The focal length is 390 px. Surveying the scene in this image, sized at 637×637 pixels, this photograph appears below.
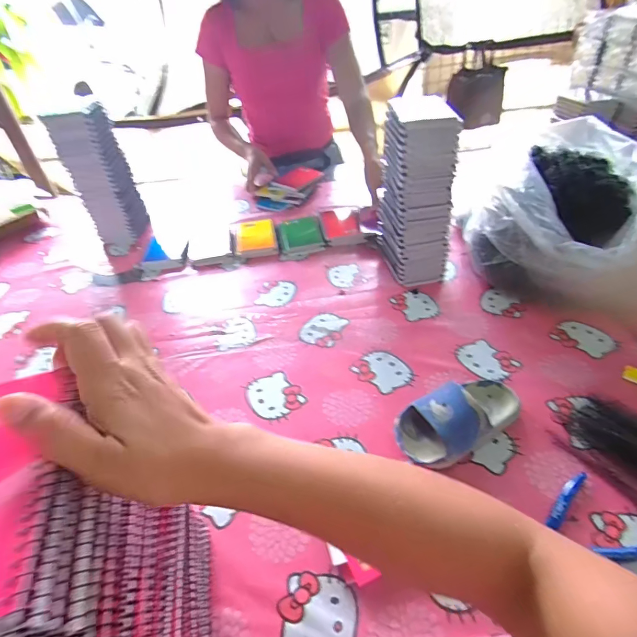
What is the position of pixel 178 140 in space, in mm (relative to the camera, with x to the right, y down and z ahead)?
(-596, -756, 1658)

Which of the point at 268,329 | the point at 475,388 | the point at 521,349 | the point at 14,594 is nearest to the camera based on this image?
the point at 14,594

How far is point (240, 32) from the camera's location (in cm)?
108.9

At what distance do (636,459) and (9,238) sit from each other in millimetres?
1312

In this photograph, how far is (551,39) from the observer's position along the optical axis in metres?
1.77

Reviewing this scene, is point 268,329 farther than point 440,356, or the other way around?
point 268,329

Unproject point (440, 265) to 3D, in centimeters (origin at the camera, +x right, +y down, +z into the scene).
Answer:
(22.9, -9.9, 73.3)

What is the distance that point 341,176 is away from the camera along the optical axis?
4.456 ft

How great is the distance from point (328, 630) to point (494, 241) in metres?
0.60

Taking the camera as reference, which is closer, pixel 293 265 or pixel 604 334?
pixel 604 334

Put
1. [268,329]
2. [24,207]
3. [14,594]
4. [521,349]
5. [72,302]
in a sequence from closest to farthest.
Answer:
[14,594] → [521,349] → [268,329] → [72,302] → [24,207]

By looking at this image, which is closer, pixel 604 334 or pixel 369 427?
pixel 369 427

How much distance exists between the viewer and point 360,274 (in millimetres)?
776

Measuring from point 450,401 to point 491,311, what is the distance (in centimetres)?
27.2

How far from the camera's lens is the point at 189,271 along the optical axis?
830mm

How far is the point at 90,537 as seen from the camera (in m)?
0.20

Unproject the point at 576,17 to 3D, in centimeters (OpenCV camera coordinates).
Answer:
(115.0, -134.1, 173.4)

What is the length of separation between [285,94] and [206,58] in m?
0.24

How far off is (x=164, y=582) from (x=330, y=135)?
128.9cm

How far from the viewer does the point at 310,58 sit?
3.735 feet

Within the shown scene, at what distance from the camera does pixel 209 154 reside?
1.65m

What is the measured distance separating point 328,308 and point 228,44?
912 millimetres

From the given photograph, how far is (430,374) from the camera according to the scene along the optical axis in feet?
1.89
